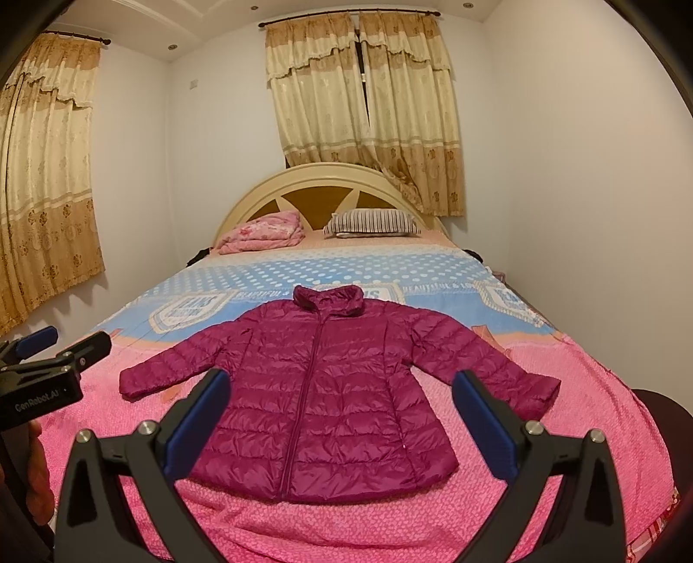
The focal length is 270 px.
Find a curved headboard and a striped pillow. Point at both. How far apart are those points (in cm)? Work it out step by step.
Curved headboard: pixel (318, 190), depth ≈ 189.2 cm
Striped pillow: pixel (354, 221), depth ≈ 168.6 cm
Gap in the image plane ≈ 40.0 cm
Depth gap = 189.2 − 168.6 = 20.6 cm
Total distance = √(gap in the image plane² + depth gap²) = √(40.0² + 20.6²) = 45.0 cm
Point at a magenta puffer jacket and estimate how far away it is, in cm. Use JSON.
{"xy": [328, 417], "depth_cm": 37.3}
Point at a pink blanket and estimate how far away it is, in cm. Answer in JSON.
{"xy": [280, 229], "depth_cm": 165.3}
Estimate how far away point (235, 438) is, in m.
0.330
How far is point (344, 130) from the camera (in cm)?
170.1
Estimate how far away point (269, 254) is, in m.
1.473
